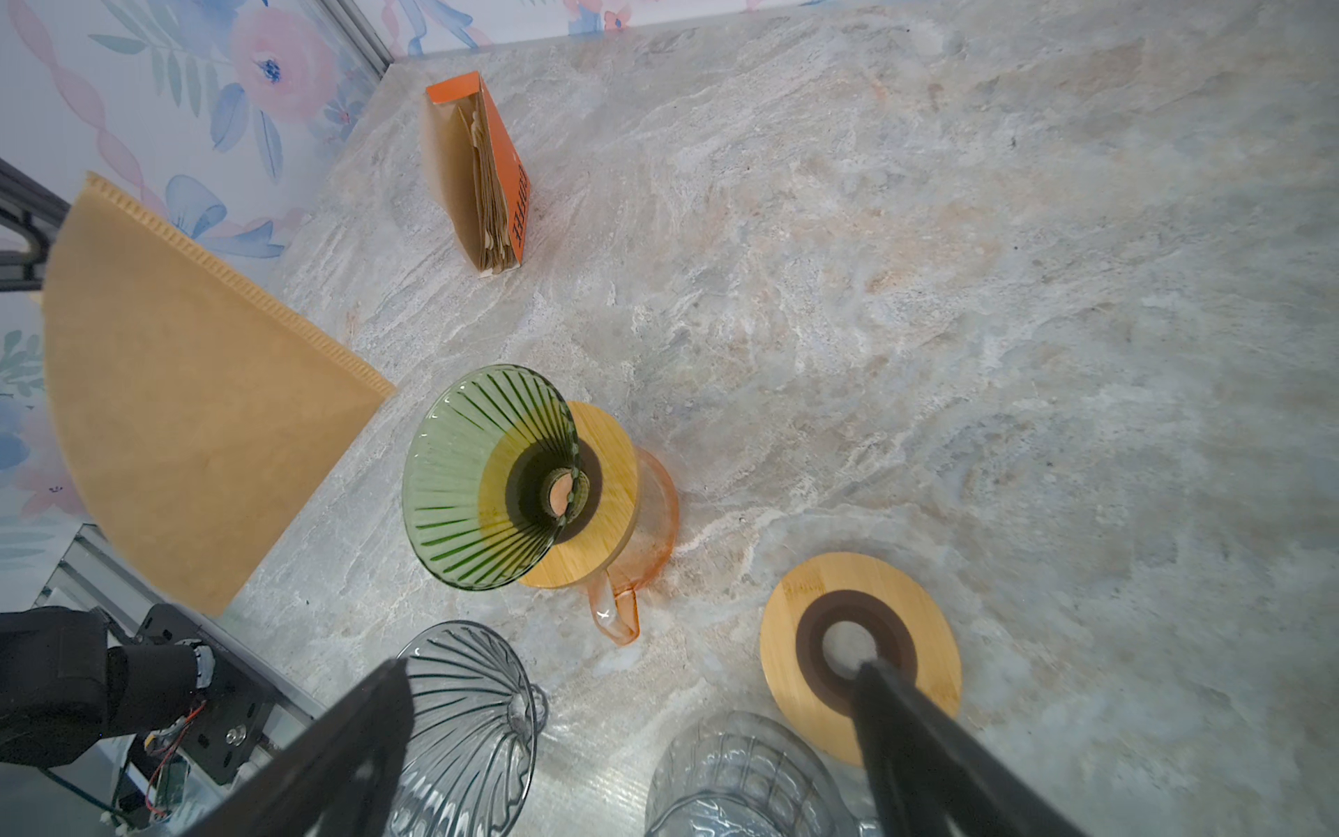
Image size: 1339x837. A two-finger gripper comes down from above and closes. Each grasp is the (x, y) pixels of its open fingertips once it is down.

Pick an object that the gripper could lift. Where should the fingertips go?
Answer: [[779, 557], [870, 707]]

